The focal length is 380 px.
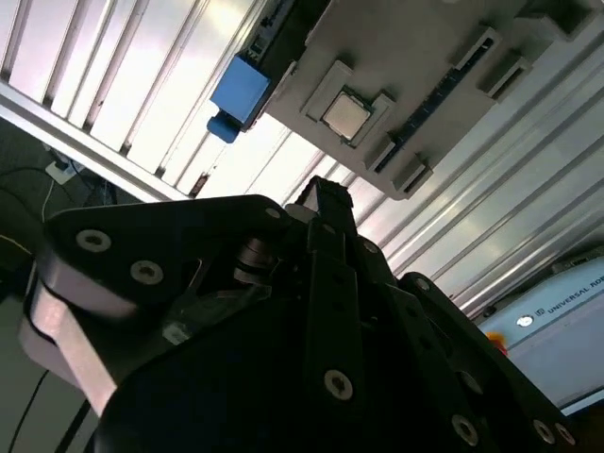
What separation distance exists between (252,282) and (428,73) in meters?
0.283

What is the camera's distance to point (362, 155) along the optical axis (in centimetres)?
35.6

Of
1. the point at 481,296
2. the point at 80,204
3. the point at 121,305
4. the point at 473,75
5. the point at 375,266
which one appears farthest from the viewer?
the point at 80,204

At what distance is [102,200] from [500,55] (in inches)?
52.83

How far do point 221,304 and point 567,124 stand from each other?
0.382 meters

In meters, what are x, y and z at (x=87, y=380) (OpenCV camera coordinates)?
(-0.040, 0.029, 0.069)

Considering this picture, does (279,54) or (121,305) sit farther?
(279,54)

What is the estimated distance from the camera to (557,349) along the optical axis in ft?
1.453

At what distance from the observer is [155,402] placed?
0.055 metres

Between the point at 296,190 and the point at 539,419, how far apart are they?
0.326 metres

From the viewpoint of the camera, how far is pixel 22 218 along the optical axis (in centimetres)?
141.0

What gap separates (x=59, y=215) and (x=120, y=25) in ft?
1.036

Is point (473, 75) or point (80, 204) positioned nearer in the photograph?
point (473, 75)

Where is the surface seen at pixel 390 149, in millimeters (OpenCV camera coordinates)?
(80, -67, 332)

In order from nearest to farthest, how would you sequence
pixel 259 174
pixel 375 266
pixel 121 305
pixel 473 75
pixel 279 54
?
pixel 121 305, pixel 375 266, pixel 279 54, pixel 473 75, pixel 259 174

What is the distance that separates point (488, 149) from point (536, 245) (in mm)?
135

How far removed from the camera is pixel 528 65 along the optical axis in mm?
292

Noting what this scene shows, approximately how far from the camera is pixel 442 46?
307 millimetres

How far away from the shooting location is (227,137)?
197 millimetres

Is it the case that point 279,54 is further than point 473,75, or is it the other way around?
point 473,75

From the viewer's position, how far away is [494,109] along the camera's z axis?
33.8 cm

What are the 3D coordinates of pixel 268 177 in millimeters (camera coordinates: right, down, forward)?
(-33, -48, 387)

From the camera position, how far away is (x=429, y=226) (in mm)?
406
